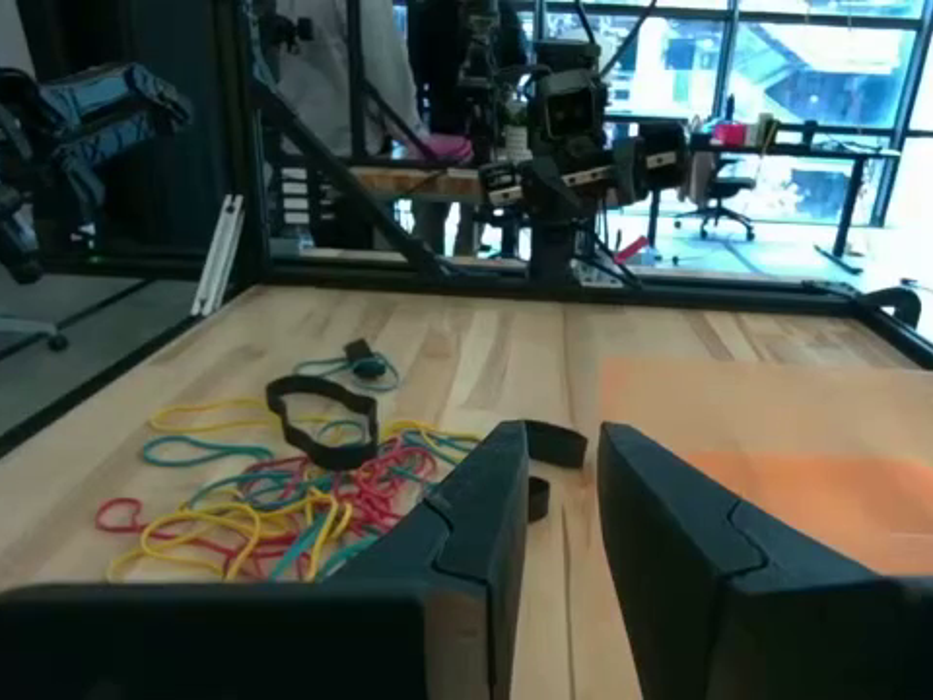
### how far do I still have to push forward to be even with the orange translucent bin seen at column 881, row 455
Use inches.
11.8

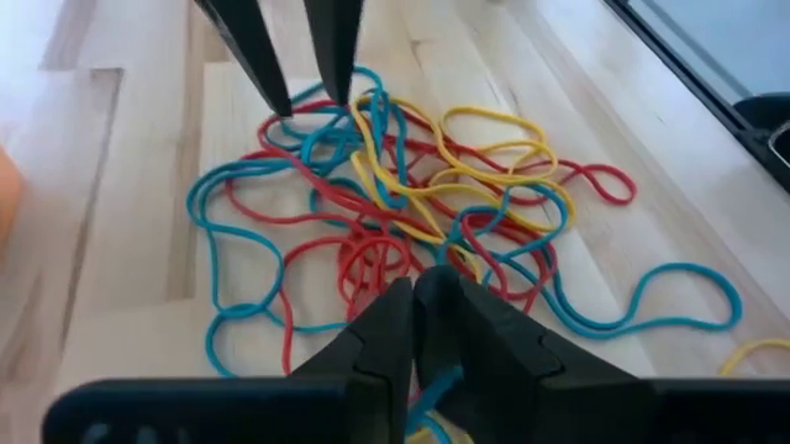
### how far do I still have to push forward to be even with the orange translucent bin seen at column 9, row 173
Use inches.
2.8

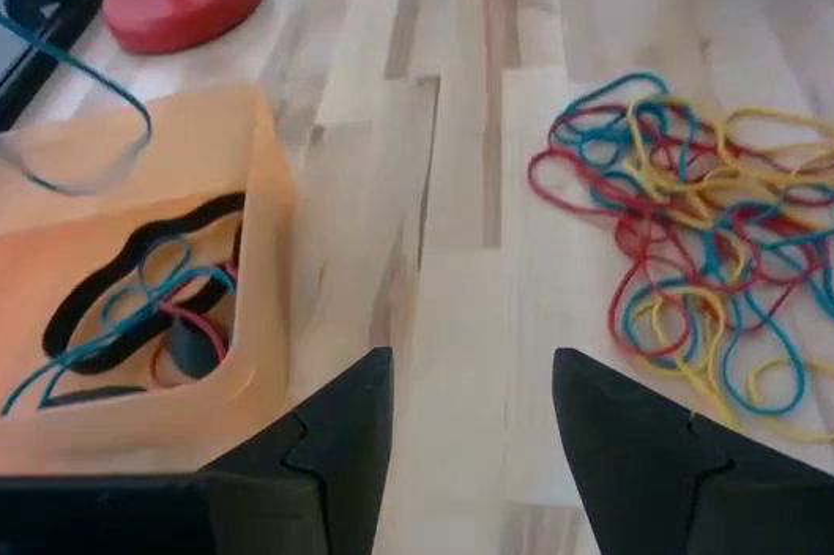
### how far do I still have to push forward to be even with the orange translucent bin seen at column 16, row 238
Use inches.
9.1

